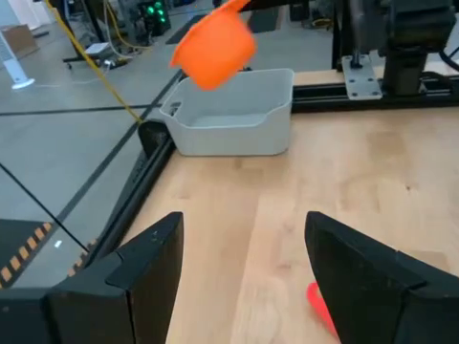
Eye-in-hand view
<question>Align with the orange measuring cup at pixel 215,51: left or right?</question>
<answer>For the orange measuring cup at pixel 215,51, it's left.</answer>
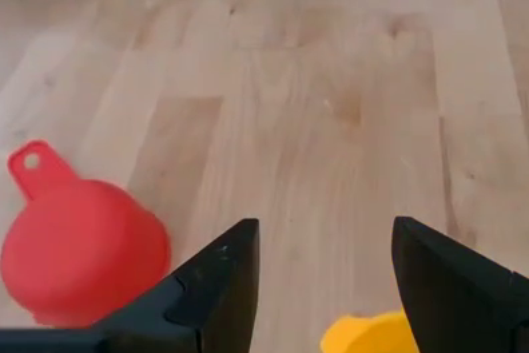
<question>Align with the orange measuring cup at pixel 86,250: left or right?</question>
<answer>For the orange measuring cup at pixel 86,250, it's left.</answer>
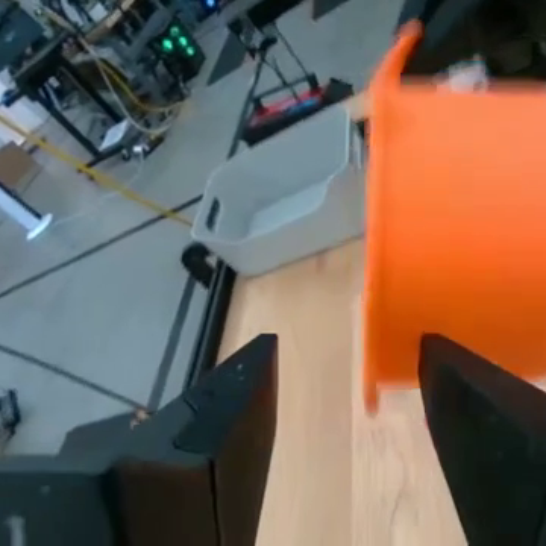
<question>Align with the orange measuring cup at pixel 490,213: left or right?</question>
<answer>For the orange measuring cup at pixel 490,213, it's right.</answer>
